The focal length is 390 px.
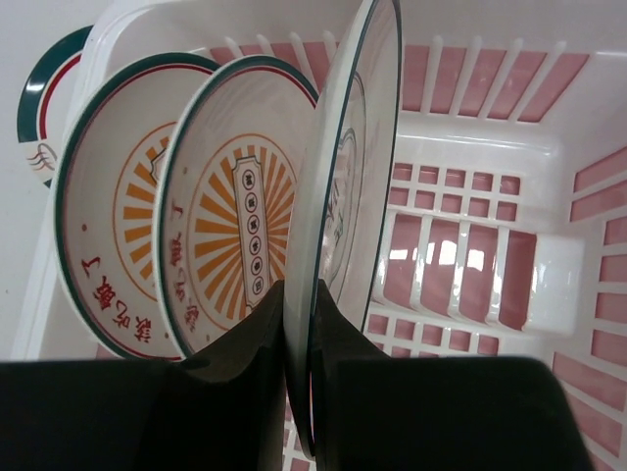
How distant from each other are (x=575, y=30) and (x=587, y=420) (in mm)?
195

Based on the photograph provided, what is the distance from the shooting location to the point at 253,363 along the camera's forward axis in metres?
0.071

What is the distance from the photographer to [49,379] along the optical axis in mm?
33

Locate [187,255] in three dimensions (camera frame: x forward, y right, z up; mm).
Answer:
(172, -57, -8)

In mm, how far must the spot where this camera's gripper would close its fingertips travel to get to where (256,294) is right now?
85

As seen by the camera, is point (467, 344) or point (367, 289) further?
point (467, 344)

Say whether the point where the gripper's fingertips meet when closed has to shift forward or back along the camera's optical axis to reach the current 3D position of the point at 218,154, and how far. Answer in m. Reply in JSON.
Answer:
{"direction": "forward", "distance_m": 0.036}

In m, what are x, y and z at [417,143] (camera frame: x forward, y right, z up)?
(0.300, 0.079, 0.073)

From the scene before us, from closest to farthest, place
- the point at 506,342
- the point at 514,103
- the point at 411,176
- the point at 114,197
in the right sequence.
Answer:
1. the point at 114,197
2. the point at 514,103
3. the point at 506,342
4. the point at 411,176

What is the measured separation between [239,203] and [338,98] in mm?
115

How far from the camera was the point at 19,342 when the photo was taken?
19.7cm

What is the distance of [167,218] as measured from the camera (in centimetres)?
14.9

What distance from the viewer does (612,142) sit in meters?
0.217

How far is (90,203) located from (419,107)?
21.8cm

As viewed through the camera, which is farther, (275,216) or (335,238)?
(275,216)

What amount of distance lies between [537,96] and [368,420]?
0.265m

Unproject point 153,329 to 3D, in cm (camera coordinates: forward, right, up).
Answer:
(21.3, -9.0, -5.0)

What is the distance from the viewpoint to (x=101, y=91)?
0.542 feet

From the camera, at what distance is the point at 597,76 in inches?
8.02

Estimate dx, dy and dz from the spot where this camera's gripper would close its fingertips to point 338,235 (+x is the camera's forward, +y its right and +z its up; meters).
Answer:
(0.033, 0.016, 0.020)

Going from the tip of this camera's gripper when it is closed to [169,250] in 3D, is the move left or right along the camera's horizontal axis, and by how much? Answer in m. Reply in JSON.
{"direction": "left", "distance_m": 0.053}

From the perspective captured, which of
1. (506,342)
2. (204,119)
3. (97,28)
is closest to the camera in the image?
(204,119)

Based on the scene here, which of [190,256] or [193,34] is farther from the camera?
[193,34]

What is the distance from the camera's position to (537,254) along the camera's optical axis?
23.6 centimetres

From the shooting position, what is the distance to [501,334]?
0.272m

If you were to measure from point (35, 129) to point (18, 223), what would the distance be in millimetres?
97

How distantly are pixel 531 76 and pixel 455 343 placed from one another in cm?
18.0
